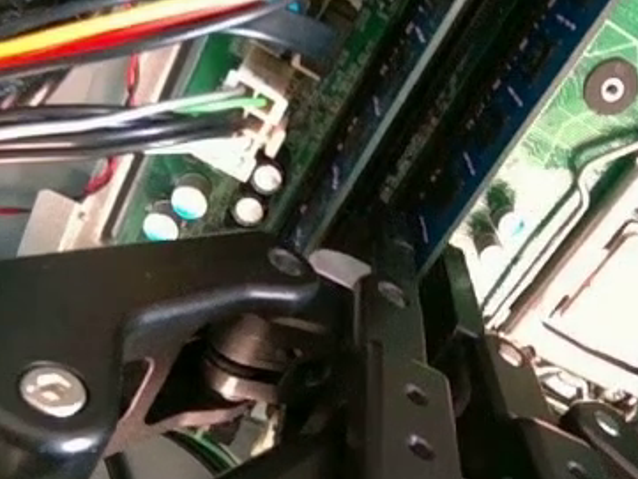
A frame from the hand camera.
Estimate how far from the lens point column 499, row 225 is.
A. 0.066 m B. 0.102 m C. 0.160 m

C. 0.160 m

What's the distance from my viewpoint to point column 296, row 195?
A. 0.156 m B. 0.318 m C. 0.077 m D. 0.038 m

A. 0.156 m

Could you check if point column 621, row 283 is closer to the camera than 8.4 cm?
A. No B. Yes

A. No

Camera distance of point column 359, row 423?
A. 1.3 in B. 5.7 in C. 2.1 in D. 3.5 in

D. 3.5 in

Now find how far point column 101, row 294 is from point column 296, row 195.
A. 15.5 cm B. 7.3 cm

B. 7.3 cm

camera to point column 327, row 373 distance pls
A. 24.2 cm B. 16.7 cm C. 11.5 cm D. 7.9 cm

C. 11.5 cm

